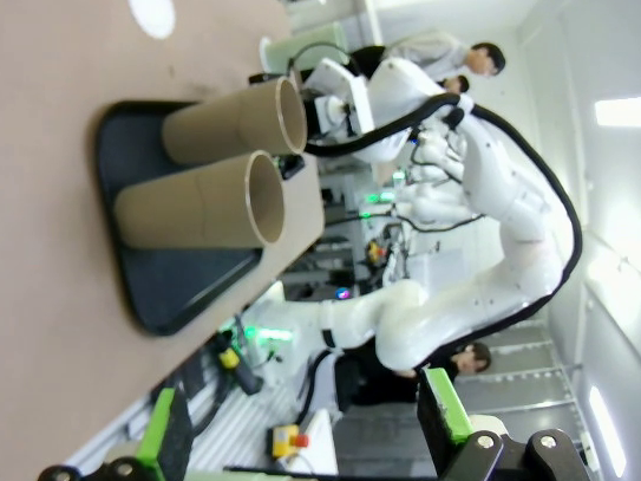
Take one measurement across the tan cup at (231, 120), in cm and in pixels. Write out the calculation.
Physical span ≈ 17.1 cm
Edge pixels: (163, 127), (305, 114)
Span in the image = sqrt((305 - 163)^2 + (127 - 114)^2) = 143 px
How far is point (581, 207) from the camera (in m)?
3.501
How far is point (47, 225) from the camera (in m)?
0.343
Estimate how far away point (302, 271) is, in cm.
276.1
